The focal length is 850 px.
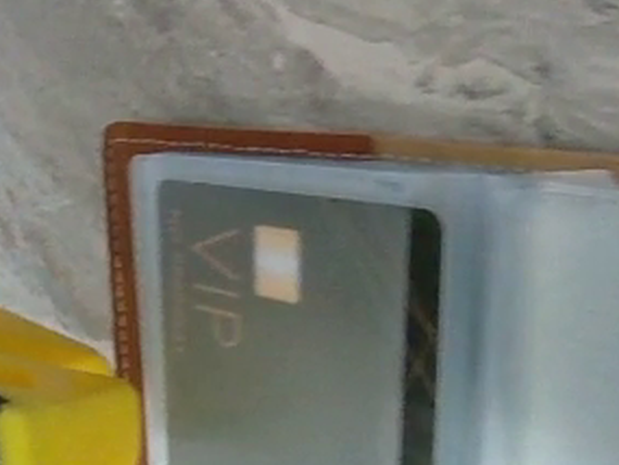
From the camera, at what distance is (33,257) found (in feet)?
0.637

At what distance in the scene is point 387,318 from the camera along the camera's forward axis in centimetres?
12.1

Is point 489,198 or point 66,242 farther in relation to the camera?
point 66,242

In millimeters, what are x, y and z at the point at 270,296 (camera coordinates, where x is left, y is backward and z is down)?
(6, -136, 10)

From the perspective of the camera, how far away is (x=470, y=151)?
11.9cm

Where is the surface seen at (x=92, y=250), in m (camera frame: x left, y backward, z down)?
(0.046, -0.179, 0.004)

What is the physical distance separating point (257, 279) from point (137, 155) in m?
0.038

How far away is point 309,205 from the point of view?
0.127 m

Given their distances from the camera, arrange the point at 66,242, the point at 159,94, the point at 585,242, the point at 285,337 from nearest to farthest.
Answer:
the point at 585,242 → the point at 285,337 → the point at 159,94 → the point at 66,242

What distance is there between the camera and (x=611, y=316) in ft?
0.359

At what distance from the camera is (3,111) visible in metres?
0.192

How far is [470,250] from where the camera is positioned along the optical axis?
0.371 feet

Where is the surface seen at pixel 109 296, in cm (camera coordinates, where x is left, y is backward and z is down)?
(4.2, -17.7, 1.4)

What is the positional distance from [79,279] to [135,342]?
0.088 ft

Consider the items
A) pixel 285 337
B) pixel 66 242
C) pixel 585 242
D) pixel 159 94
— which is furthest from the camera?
pixel 66 242

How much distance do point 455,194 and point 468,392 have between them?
28 mm

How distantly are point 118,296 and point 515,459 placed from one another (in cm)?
8.7

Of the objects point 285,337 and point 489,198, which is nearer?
point 489,198

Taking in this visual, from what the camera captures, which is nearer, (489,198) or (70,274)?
(489,198)

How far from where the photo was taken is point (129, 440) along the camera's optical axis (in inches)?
5.59

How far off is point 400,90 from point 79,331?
0.100m

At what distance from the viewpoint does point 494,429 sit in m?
0.119

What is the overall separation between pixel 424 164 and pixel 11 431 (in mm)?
68
